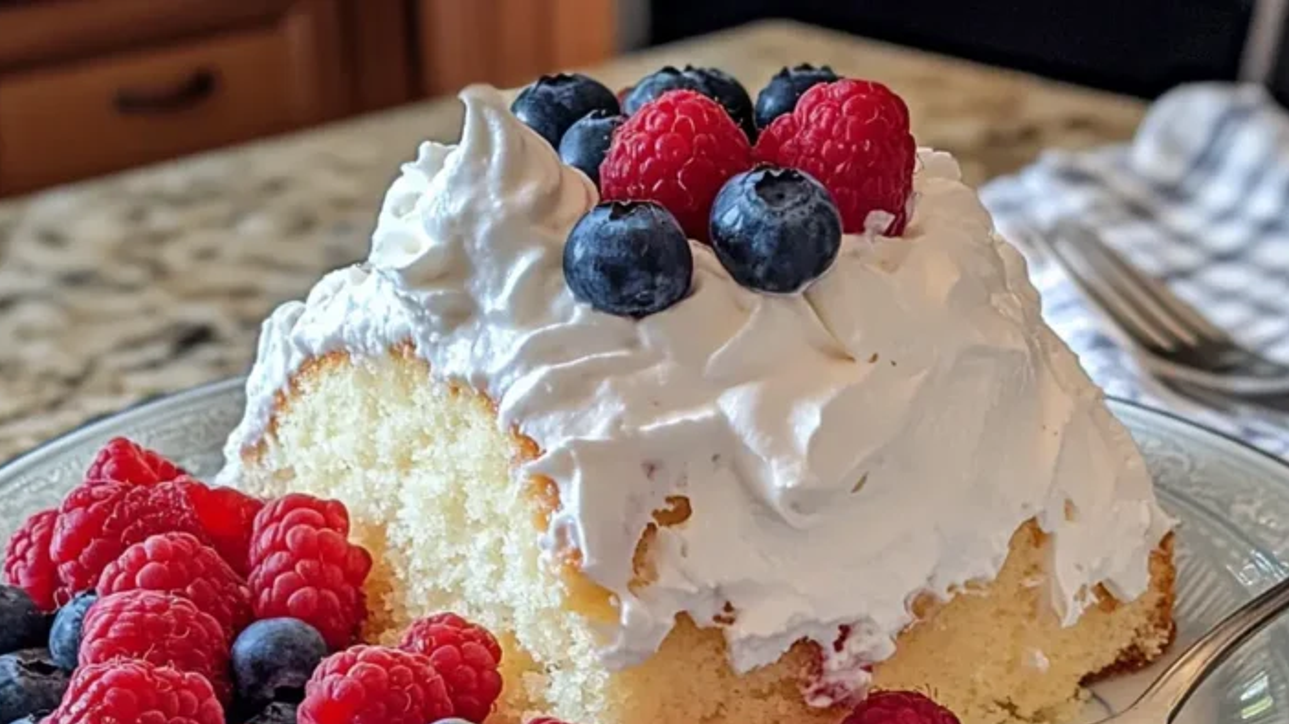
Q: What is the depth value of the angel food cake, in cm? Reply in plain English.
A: 37.4 cm from the camera.
